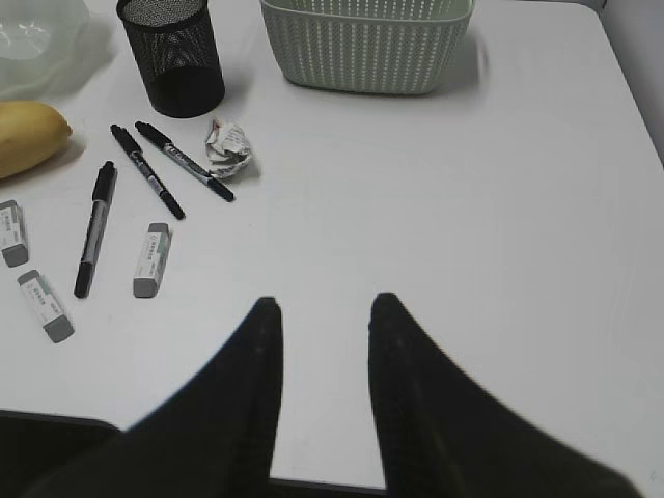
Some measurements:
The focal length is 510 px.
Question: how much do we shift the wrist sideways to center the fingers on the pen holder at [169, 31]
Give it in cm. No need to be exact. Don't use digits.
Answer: Left thirteen centimetres.

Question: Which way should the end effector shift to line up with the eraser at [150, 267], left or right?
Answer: Left.

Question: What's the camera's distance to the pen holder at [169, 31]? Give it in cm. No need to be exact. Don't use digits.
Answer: Forty-three centimetres.

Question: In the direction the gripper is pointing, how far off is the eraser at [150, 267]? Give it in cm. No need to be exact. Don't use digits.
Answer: Twenty-four centimetres.

